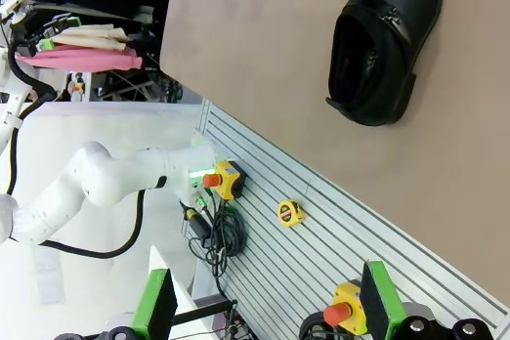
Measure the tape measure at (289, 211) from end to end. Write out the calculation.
Physical size ≈ 5.9 cm
Endpoints: (285, 200), (295, 224)
Size in pixels = √((295 - 285)² + (224 - 200)²) = 26 px
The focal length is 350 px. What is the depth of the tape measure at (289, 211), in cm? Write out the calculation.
Distance from the camera = focal length · physical size / size in pixels = 350 · 5.9 / 26 = 79.4 cm
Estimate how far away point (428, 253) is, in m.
0.53
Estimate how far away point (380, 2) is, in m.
0.34
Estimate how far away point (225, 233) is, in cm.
99.6
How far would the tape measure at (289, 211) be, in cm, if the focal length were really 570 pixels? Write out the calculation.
Distance from the camera = focal length · physical size / size in pixels = 570 · 5.9 / 26 = 129.3 cm
